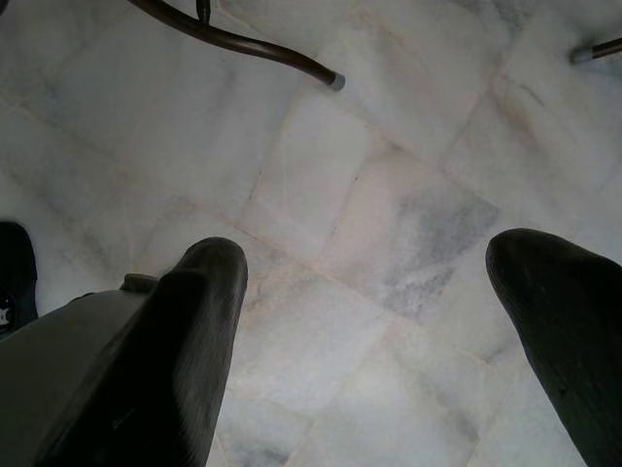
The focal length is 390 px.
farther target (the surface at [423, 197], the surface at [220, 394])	the surface at [423, 197]
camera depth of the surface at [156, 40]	597 millimeters
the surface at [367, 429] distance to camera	665 millimeters
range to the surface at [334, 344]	653 millimeters
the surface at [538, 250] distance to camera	84 millimeters
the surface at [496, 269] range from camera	97 millimeters
